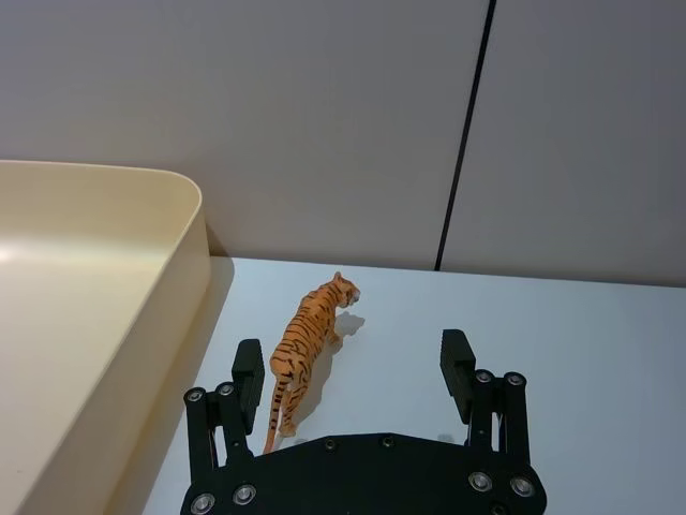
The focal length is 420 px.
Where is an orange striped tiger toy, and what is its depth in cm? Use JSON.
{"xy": [311, 327], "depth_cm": 25.4}
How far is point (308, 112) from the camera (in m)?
0.30
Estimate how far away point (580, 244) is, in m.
0.35
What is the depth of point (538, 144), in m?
0.30
